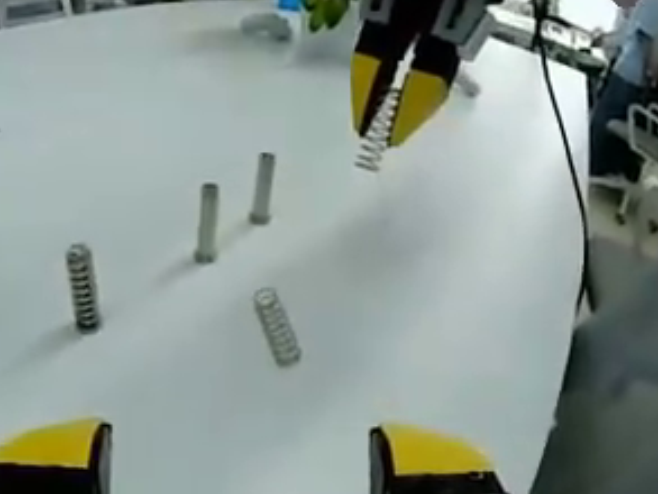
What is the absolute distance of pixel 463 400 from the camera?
275 millimetres

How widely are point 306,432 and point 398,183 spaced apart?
1.028 ft

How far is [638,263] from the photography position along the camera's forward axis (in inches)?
40.91

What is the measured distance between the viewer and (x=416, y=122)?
258mm

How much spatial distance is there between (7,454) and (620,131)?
125.94 inches

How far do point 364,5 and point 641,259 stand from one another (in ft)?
3.781

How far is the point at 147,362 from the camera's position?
0.821 feet

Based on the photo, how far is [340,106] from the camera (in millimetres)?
661

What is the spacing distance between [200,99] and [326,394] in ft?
1.528

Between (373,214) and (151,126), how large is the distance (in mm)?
271

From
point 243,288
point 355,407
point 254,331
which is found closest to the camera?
point 355,407

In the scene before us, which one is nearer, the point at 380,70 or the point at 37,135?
the point at 380,70

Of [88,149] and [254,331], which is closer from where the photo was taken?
[254,331]

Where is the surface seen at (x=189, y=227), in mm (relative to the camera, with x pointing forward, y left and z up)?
(360, 108, 14)

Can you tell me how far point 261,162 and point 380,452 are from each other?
0.933ft

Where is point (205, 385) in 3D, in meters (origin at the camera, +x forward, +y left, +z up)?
(0.248, 0.066, -0.077)

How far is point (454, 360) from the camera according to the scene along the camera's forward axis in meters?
0.301

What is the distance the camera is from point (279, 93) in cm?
66.3

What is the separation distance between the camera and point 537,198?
0.532 meters

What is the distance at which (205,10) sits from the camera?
1.212 meters

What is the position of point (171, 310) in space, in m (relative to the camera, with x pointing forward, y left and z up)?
(0.286, 0.098, -0.042)

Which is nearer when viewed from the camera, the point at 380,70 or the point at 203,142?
the point at 380,70

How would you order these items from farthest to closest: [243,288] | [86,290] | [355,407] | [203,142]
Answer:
[203,142] > [243,288] > [355,407] > [86,290]
